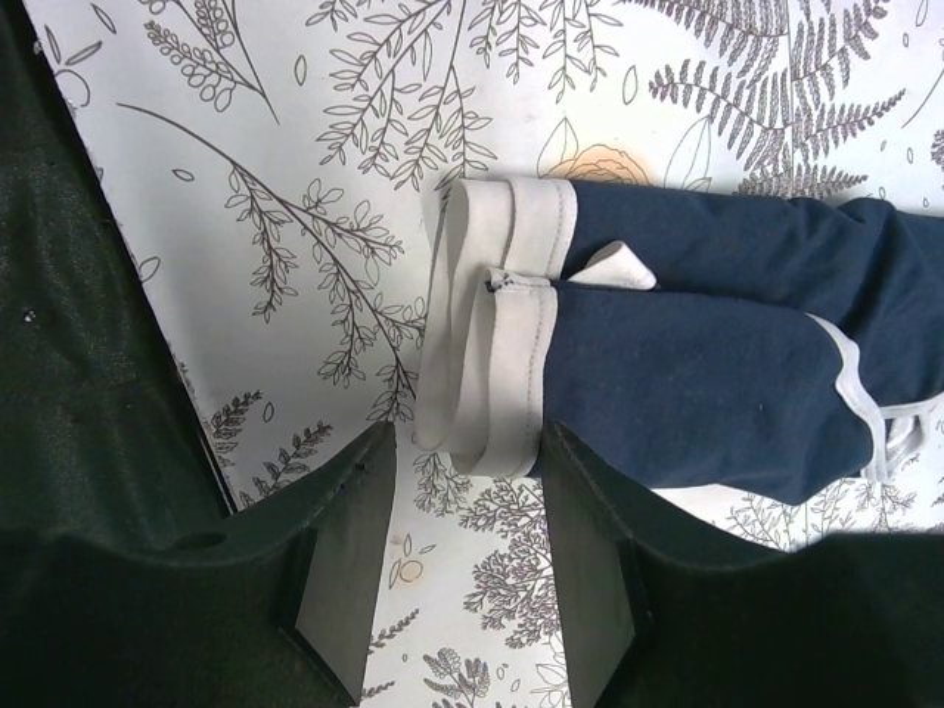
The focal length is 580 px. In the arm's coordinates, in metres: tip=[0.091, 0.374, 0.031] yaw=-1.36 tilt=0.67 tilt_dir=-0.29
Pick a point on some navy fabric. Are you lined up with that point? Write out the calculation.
Navy fabric: at (693, 390)
Where the gripper would land if it went straight down: (467, 434)
Gap right in the picture ≈ 0.069 m
Gap up in the picture ≈ 0.006 m
Picture right, in the arm's axes = (cos(yaw), sin(yaw)) = (cos(-1.36), sin(-1.36)) = (0.209, -0.978)
Picture up, in the arm's axes = (-sin(yaw), cos(yaw)) = (0.978, 0.209)
Move = gap right · picture right + gap up · picture up = 0.069 · (0.209, -0.978) + 0.006 · (0.978, 0.209) = (0.020, -0.066) m
New position = tip + move = (0.091, 0.374) + (0.020, -0.066) = (0.111, 0.308) m
Length of the move = √(0.020² + (-0.066)²) = 0.069 m
Lined up (within 0.02 m)? 0.069 ≥ 0.02, so no
